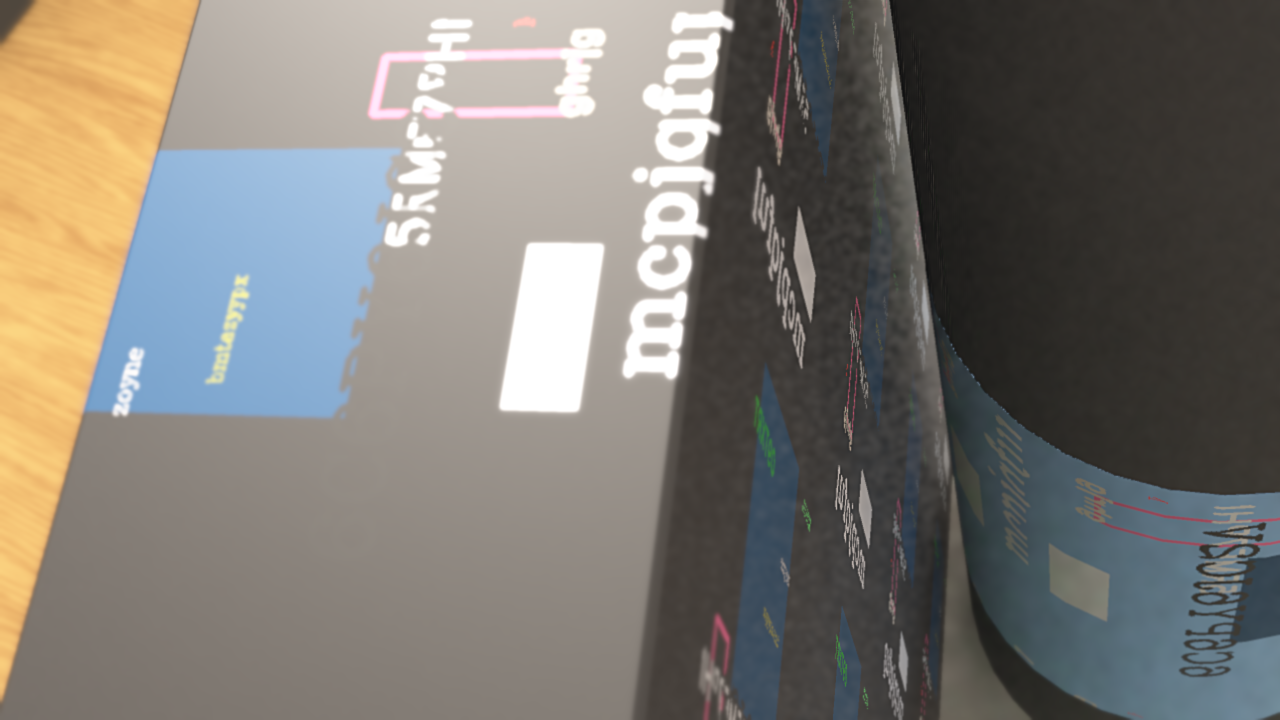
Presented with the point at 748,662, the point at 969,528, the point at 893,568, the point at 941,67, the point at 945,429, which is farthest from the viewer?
the point at 945,429

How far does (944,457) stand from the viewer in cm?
40.9

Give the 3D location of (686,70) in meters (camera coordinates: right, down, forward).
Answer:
(0.004, -0.025, 0.158)

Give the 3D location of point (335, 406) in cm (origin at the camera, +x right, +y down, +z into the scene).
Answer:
(-2.5, 0.4, 14.9)

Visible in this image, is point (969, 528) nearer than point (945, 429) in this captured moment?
Yes

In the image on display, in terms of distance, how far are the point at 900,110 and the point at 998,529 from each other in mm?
75

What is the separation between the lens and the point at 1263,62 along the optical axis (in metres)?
0.184

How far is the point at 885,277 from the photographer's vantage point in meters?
0.284

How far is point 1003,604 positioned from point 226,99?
0.748 feet

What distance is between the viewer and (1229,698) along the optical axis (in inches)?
13.49

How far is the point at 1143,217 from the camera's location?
202 millimetres

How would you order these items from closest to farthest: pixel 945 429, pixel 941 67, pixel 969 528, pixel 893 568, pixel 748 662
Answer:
1. pixel 748 662
2. pixel 941 67
3. pixel 893 568
4. pixel 969 528
5. pixel 945 429

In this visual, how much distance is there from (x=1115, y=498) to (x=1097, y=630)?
0.062 metres

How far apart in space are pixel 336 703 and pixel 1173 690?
23.9 cm

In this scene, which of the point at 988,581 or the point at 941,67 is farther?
the point at 988,581

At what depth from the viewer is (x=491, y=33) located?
6.45 inches

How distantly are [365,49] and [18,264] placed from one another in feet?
4.585

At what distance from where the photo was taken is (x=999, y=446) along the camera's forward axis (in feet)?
0.942

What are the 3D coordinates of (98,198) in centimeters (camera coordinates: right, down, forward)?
(-43.7, -13.0, 149.5)

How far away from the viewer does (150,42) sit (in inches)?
61.47

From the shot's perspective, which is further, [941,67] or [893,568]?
[893,568]

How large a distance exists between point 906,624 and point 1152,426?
0.093m

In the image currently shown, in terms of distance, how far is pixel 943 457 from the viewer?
0.406 meters
